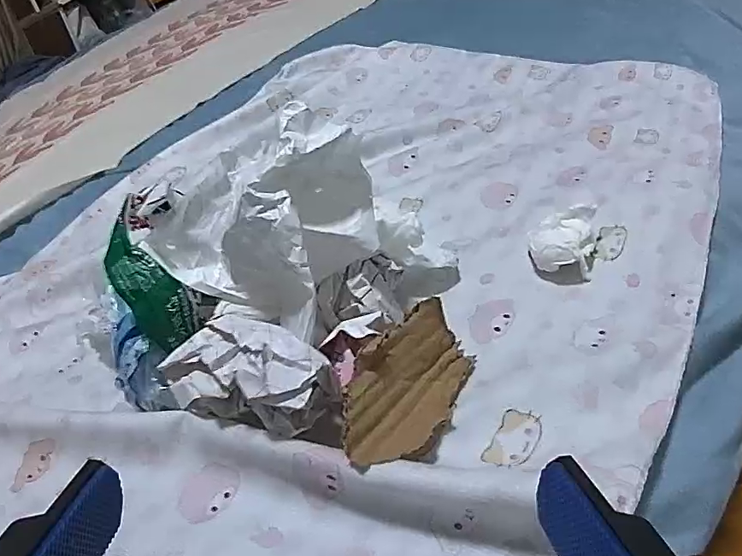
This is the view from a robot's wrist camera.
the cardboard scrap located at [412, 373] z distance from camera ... 24.3 centimeters
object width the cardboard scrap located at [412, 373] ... 4.9 centimeters
